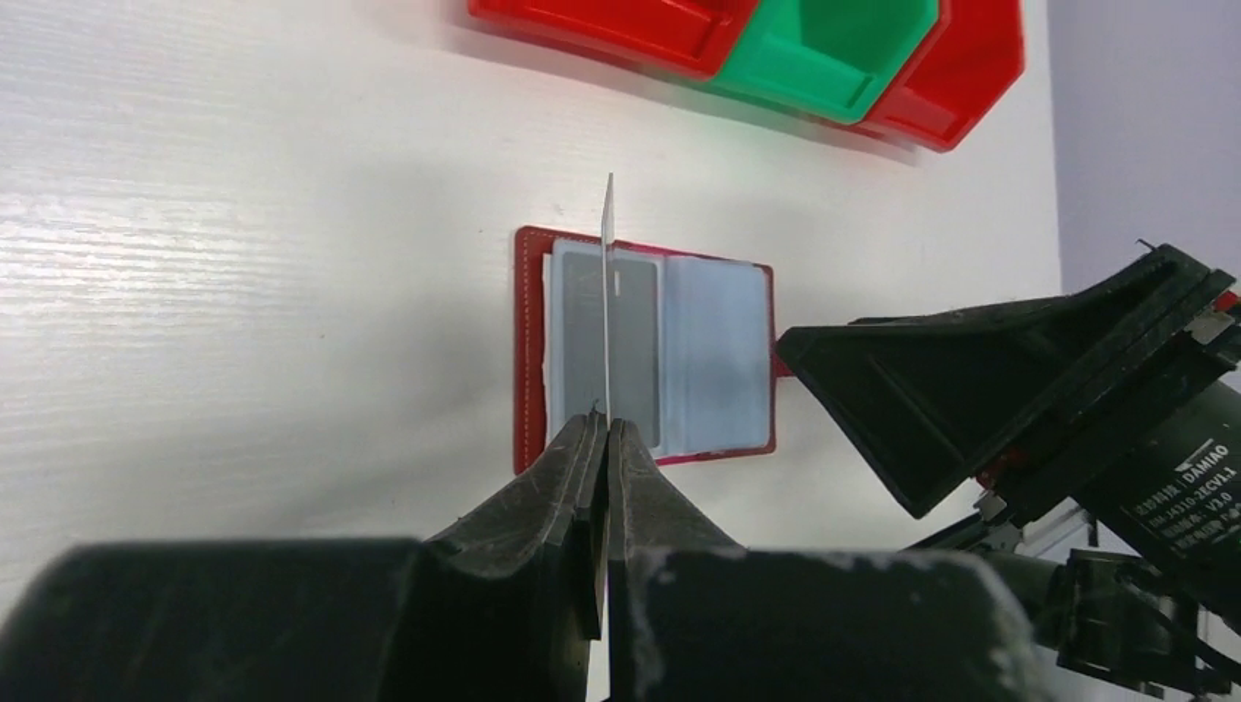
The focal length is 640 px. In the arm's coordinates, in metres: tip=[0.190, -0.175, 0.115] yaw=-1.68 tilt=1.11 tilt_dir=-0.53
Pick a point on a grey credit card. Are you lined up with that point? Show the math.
Grey credit card: pixel (635, 293)
Spot straight below the gripper: (432, 418)
Gap right in the picture ≈ 0.091 m
Gap up in the picture ≈ 0.056 m
Picture right, in the arm's axes = (cos(yaw), sin(yaw)) = (cos(-1.68), sin(-1.68)) = (-0.109, -0.994)
Picture up, in the arm's axes = (-sin(yaw), cos(yaw)) = (0.994, -0.109)
Move = gap right · picture right + gap up · picture up = 0.091 · (-0.109, -0.994) + 0.056 · (0.994, -0.109) = (0.046, -0.097) m
Goal = tip + move = (0.190, -0.175) + (0.046, -0.097) = (0.236, -0.272) m
Distance to move = √(0.046² + (-0.097)²) = 0.107 m
Lined up (within 0.02 m)? 0.107 ≥ 0.02, so no
